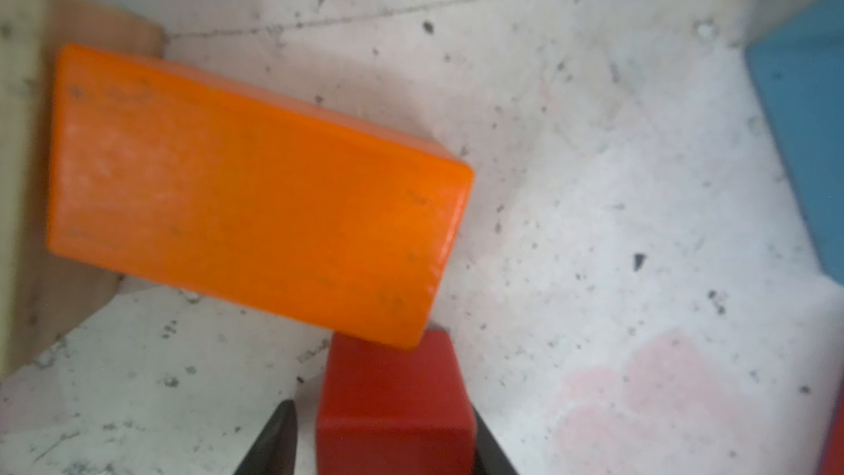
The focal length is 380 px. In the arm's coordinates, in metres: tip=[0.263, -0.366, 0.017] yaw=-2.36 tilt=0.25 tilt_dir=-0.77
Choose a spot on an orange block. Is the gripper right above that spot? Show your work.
Orange block: at (252, 196)
Going straight down, the gripper lands at: (376, 422)
Gap right in the image ≈ -0.017 m
Gap up in the image ≈ 0.059 m
Image right, in the arm's axes = (cos(yaw), sin(yaw)) = (cos(-2.36), sin(-2.36)) = (-0.710, -0.704)
Image up, in the arm's axes = (-sin(yaw), cos(yaw)) = (0.704, -0.710)
Move = gap right × image right + gap up × image up = -0.017 × (-0.710, -0.704) + 0.059 × (0.704, -0.710) = (0.054, -0.030) m
Goal = tip + move = (0.263, -0.366) + (0.054, -0.030) = (0.317, -0.396) m
Distance to move = √(0.054² + (-0.030)²) = 0.062 m
Lined up (within 0.02 m)? 0.062 ≥ 0.02, so no
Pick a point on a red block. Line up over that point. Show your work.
Red block: at (392, 440)
Going straight down, the gripper lands at: (376, 422)
Gap right in the image ≈ 0.003 m
Gap up in the image ≈ 0.018 m (measured in the arm's xy plane; from this camera angle, the point appears below the landing spot)
Image right, in the arm's axes = (cos(yaw), sin(yaw)) = (cos(-2.36), sin(-2.36)) = (-0.710, -0.704)
Image up, in the arm's axes = (-sin(yaw), cos(yaw)) = (0.704, -0.710)
Move = gap right × image right + gap up × image up = 0.003 × (-0.710, -0.704) + 0.018 × (0.704, -0.710) = (0.011, -0.015) m
Goal = tip + move = (0.263, -0.366) + (0.011, -0.015) = (0.274, -0.381) m
Distance to move = √(0.011² + (-0.015)²) = 0.019 m
Already lined up (within 0.02 m)? 0.019 < 0.02, so yes
